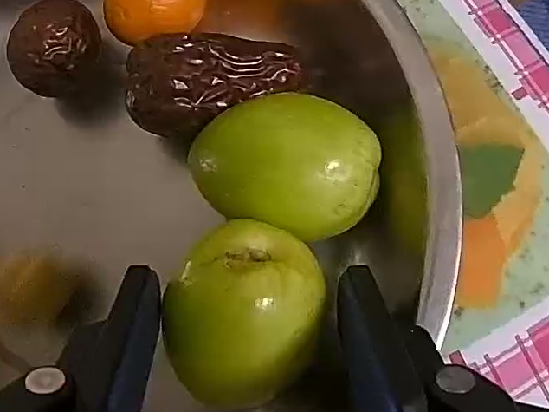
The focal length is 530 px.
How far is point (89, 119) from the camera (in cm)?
18.6
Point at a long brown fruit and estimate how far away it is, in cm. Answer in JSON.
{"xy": [209, 82], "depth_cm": 15.1}
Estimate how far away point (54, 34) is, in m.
0.170
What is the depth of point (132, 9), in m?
0.166
